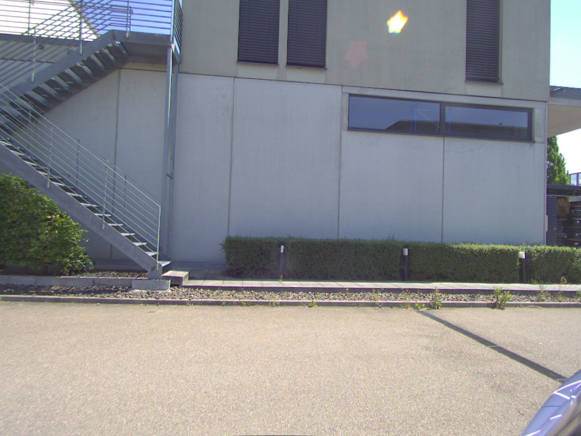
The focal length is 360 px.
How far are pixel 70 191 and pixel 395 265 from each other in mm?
7332

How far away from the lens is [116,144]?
8789mm

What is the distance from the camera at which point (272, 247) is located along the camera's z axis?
8.07 meters

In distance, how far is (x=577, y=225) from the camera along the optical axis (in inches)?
793

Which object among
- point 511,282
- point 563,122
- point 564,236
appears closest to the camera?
point 511,282

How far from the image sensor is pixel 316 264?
821 centimetres

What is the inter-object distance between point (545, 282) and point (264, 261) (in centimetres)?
648

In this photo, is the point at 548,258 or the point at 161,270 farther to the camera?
the point at 548,258

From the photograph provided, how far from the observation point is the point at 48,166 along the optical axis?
742 centimetres

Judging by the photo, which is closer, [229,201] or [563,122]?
[229,201]

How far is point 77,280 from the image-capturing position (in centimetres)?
654

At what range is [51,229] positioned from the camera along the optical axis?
6857 mm

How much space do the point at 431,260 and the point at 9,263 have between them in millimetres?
8700

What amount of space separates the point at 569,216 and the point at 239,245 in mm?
20529

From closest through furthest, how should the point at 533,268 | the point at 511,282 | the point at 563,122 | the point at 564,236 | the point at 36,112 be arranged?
the point at 36,112 < the point at 511,282 < the point at 533,268 < the point at 563,122 < the point at 564,236

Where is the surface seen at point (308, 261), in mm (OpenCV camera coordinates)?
(388, 941, 8171)

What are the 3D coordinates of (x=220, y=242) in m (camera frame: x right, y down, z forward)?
(-1.79, 0.60, 9.12)

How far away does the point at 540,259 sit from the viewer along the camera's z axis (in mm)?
8935

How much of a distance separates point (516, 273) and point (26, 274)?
10.5 m

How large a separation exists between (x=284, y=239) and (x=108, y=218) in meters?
3.86

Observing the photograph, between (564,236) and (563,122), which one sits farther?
(564,236)

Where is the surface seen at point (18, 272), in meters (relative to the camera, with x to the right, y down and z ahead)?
(-5.43, 1.05, 6.99)

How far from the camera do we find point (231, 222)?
9.17 m
